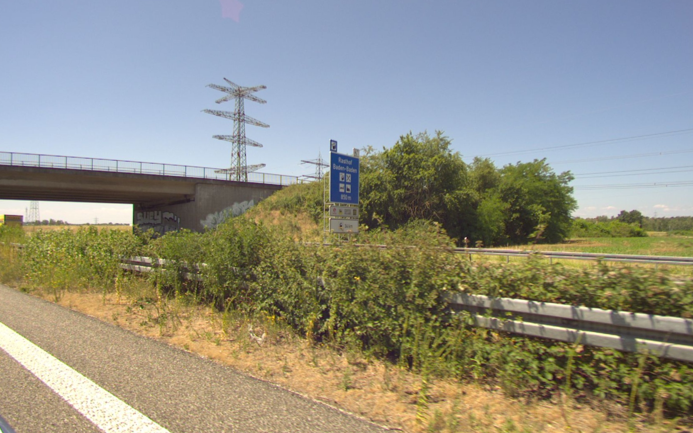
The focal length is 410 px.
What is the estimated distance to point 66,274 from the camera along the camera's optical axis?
889 centimetres

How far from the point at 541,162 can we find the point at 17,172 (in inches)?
2665

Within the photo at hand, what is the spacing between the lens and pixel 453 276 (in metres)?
4.19

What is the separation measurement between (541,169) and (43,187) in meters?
69.2

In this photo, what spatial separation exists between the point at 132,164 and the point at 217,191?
9.12 m

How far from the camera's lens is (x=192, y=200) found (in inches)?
1827

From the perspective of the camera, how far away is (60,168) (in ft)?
140

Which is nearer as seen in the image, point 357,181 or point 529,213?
point 357,181

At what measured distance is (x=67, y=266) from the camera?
31.4 feet

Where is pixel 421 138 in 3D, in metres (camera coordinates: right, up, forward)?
(9.01, 9.17, 50.47)

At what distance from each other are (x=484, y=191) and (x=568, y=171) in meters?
24.4

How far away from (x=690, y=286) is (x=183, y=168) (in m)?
46.4

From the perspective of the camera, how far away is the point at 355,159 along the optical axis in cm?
3308

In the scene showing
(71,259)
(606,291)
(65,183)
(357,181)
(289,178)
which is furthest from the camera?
(289,178)

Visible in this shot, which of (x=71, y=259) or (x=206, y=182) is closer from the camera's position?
(x=71, y=259)

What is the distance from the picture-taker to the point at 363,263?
4.78m

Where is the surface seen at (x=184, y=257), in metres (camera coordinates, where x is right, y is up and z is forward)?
(-2.79, -0.69, 6.98)

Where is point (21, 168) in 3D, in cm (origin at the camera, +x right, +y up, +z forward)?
(-3108, 450, 3785)

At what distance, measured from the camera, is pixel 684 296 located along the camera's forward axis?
10.4 ft

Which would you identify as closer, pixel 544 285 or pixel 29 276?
pixel 544 285

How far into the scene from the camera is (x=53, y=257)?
36.0 feet

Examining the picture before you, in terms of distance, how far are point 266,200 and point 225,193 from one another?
191 inches

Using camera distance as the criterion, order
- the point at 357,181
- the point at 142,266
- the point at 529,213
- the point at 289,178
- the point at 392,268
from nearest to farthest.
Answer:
1. the point at 392,268
2. the point at 142,266
3. the point at 357,181
4. the point at 289,178
5. the point at 529,213
